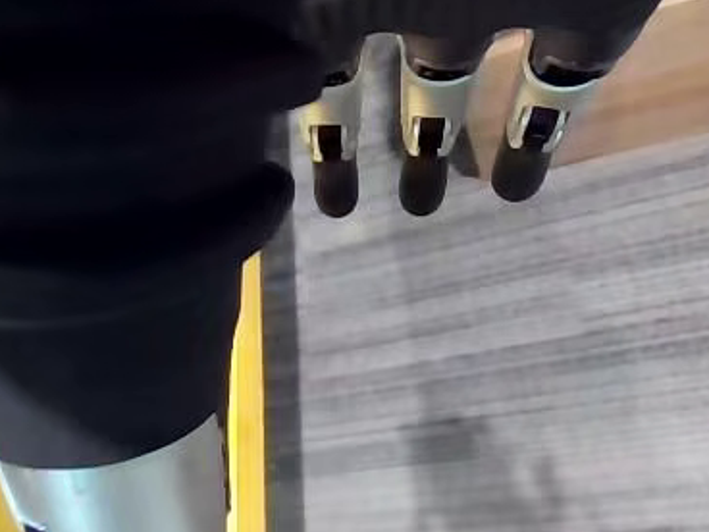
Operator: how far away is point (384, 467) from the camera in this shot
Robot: roughly 60.9 centimeters
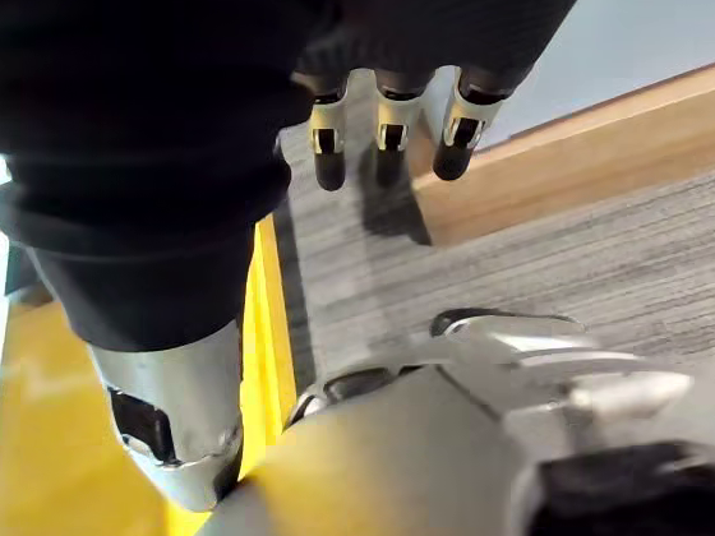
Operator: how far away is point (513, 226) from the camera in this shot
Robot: roughly 61.9 centimeters
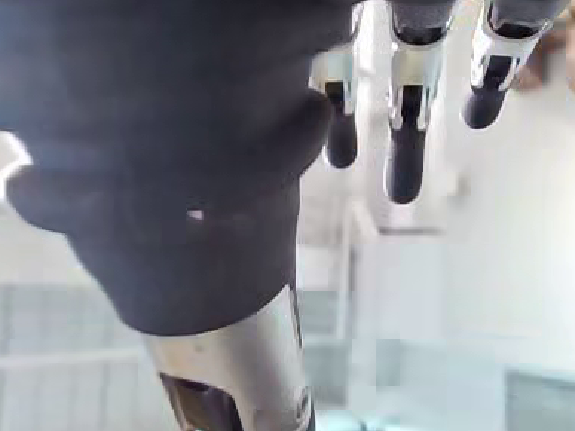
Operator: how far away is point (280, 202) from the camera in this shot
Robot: roughly 7.5 centimeters
